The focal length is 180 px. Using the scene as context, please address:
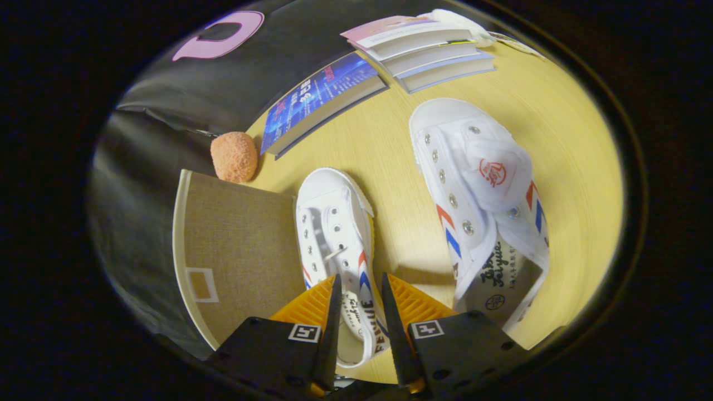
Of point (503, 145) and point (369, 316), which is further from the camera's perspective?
point (369, 316)

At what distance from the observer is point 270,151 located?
0.301 m

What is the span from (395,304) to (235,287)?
0.161 m

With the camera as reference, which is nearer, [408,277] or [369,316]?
[369,316]

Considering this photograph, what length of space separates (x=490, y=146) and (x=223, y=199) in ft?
0.811

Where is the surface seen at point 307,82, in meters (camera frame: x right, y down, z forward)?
(-0.110, -0.298, 0.281)

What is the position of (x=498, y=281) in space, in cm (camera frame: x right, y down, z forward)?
(11.0, 6.7, 10.3)

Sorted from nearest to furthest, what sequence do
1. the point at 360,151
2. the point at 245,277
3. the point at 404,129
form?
the point at 245,277, the point at 404,129, the point at 360,151

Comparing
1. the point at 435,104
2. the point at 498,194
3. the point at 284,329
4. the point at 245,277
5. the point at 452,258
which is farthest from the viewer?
the point at 245,277

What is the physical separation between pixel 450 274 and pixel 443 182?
90 millimetres

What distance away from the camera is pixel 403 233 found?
0.167 meters

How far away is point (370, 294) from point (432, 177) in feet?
0.366

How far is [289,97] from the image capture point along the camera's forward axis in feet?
0.994

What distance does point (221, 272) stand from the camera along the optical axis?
0.133 meters

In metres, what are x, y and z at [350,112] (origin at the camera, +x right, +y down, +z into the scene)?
(-0.016, -0.169, 0.246)

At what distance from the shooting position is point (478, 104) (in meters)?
0.145

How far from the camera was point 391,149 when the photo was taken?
197 millimetres

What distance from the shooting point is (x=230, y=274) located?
0.465 ft

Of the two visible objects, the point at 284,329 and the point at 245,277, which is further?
the point at 245,277

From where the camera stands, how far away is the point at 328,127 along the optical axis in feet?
0.865

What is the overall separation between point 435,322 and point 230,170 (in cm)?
42.2

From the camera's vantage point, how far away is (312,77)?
0.916 ft

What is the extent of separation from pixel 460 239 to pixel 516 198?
0.044 meters
